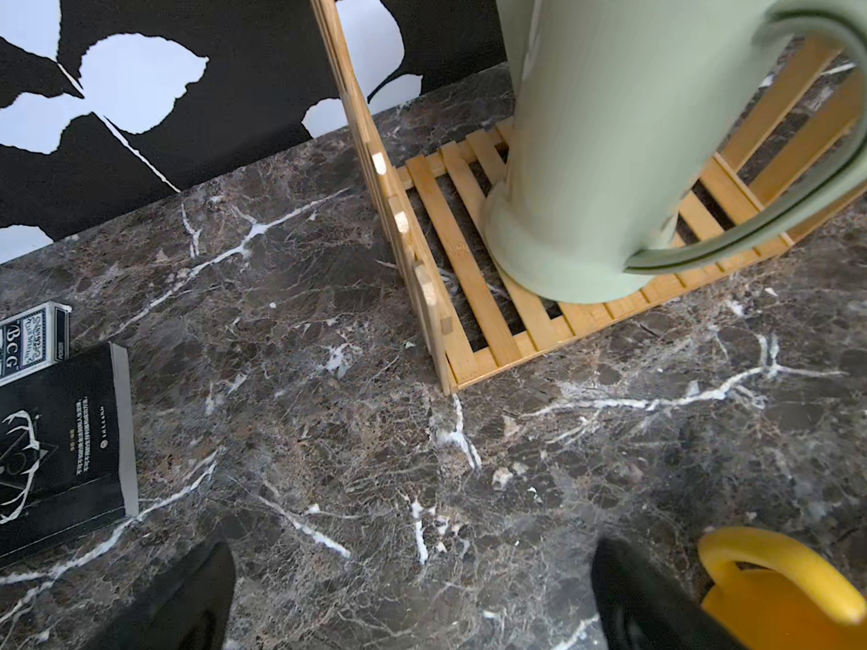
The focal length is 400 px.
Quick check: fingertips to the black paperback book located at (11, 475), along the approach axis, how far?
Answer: 180 mm
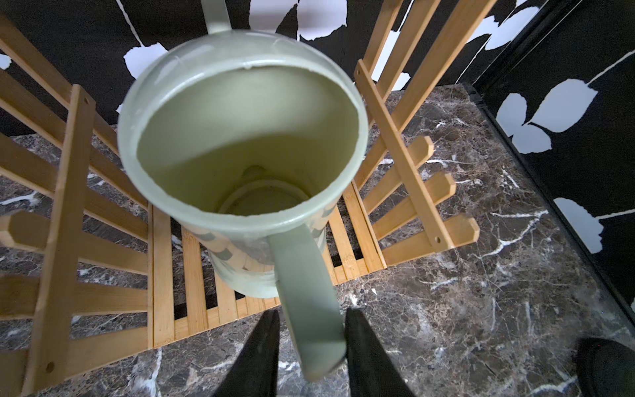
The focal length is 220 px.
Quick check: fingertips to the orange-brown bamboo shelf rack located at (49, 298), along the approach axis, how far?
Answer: 31 mm
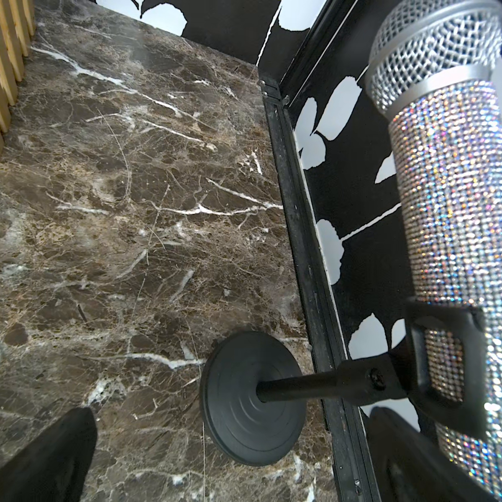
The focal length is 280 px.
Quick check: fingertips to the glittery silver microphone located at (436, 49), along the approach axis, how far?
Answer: 72 mm
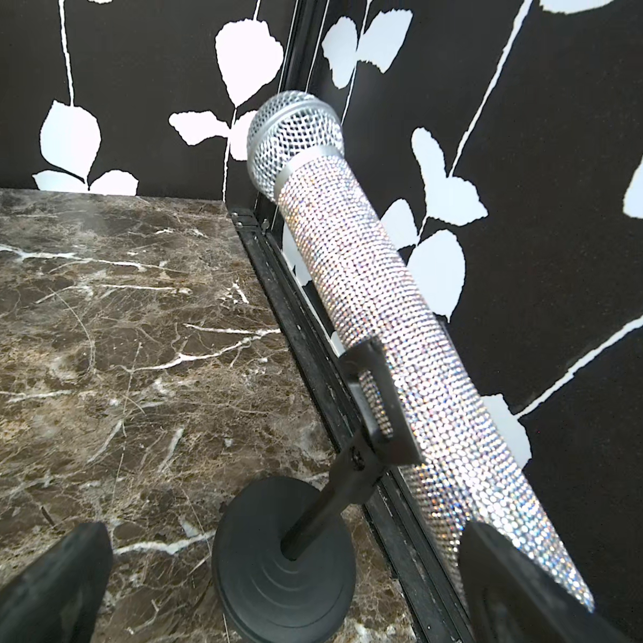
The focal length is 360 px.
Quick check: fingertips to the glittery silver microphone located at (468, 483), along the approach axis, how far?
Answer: 27 mm
